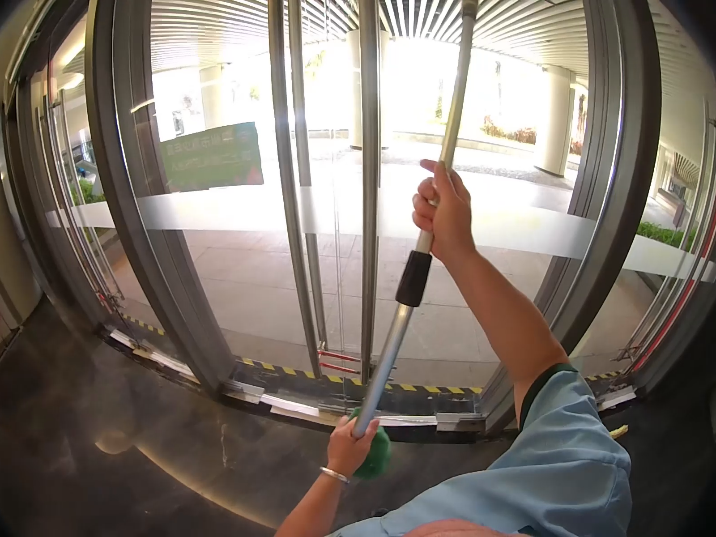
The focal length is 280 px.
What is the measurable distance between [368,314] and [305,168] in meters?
0.48

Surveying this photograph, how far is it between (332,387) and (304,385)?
0.18 m

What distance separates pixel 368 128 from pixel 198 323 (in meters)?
1.31

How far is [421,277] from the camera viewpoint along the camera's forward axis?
36.6 centimetres

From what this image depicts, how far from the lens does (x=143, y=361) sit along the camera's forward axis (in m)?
1.71

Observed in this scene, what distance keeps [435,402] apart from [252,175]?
5.230ft

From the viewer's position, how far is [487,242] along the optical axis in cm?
73.0

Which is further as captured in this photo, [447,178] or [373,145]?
[373,145]

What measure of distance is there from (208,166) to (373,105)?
1.696 feet

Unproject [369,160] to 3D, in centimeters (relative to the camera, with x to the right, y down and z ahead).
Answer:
(2.8, -24.4, 58.9)

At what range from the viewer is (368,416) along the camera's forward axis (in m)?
0.42

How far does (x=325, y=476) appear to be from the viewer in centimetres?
38.0

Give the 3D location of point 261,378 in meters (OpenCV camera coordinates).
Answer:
(-0.645, 0.743, 1.673)

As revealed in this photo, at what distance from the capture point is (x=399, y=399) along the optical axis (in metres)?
1.55

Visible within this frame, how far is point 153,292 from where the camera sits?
988 millimetres

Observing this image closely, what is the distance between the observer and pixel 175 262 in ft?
3.56

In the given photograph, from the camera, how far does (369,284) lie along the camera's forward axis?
78.9cm

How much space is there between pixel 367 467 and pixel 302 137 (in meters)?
0.83

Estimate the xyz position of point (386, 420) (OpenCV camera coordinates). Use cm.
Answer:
(17.3, 87.9, 141.8)
